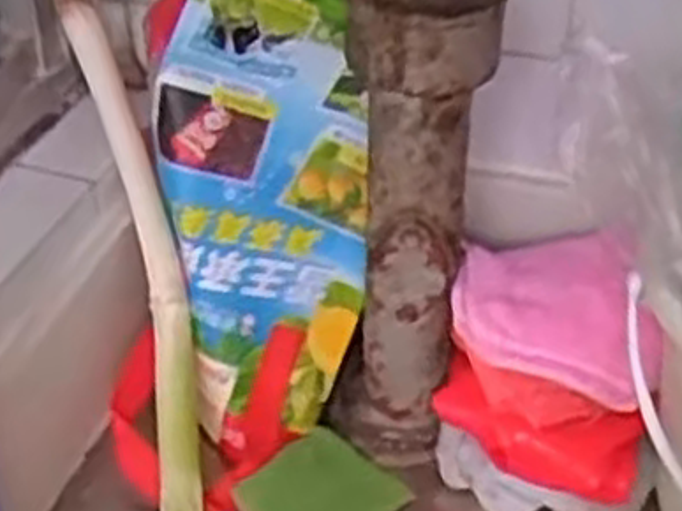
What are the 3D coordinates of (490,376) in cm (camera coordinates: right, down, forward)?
(8.7, 7.0, 74.1)

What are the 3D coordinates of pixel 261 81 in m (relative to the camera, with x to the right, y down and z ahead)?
(-0.048, -0.105, 0.781)

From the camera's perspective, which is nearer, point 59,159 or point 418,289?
point 418,289

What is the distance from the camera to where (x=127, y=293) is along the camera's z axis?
2.837 ft

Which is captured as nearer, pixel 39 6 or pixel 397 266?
pixel 397 266

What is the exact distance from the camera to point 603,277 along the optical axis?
78.3 cm

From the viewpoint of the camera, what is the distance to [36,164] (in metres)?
0.831

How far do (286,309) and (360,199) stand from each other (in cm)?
8.4

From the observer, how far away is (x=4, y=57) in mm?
846

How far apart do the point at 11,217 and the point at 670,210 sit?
0.413 meters

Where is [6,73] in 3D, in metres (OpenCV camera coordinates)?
(-0.217, -0.118, 0.841)

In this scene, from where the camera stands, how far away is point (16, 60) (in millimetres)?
853

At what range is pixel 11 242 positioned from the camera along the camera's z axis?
2.570 feet

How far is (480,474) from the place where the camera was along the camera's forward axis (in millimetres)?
789

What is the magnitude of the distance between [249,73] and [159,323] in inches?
6.57

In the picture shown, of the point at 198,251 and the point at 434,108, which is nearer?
the point at 434,108

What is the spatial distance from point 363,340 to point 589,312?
0.154m

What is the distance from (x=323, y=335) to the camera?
2.737 feet

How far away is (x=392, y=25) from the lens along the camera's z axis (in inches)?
25.97

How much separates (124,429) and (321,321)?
0.465ft

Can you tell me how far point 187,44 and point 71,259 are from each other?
0.152m
